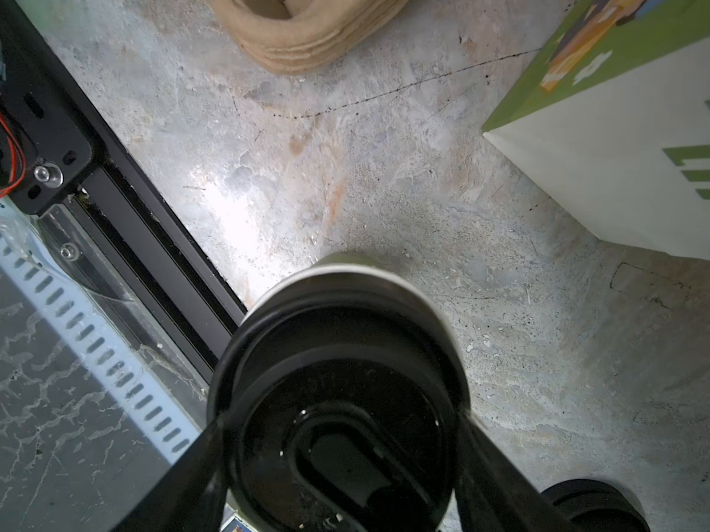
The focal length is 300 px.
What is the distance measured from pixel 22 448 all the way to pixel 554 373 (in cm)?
42.7

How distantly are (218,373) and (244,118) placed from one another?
164mm

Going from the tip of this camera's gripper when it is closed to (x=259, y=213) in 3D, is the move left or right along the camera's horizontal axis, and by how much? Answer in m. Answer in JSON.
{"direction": "left", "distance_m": 0.061}

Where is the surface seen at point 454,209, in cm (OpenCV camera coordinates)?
(6.7, -3.7, 20.9)

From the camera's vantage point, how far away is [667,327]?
0.228m

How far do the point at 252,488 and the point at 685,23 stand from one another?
174 mm

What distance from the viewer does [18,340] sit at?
0.714 feet

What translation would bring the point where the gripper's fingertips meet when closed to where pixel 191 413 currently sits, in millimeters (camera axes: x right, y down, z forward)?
(-123, 60, 136)

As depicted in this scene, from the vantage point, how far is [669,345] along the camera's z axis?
230 mm

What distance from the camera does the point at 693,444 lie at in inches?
9.70

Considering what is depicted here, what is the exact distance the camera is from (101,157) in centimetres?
19.6

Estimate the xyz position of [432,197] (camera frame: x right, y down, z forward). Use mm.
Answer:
(52, -44, 207)

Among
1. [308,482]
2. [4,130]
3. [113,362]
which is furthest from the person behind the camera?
[113,362]

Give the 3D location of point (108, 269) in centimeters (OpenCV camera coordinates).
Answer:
(-18.0, 0.3, 20.9)

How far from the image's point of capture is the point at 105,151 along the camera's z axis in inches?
7.80

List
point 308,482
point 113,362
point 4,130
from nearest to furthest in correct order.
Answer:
point 308,482 < point 4,130 < point 113,362

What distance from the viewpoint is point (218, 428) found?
8.1cm

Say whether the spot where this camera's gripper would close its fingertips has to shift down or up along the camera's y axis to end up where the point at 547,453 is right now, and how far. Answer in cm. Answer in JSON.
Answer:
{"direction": "down", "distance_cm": 8.9}

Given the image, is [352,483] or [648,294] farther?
[648,294]

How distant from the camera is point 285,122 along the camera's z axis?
0.643ft

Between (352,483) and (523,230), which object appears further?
(523,230)

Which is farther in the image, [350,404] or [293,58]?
[293,58]

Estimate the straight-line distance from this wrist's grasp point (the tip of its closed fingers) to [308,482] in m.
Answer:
0.016

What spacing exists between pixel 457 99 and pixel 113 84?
22.6cm

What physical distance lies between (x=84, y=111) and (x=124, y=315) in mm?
135

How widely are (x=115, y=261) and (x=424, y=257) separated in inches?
8.82

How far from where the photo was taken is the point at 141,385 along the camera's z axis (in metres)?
0.226
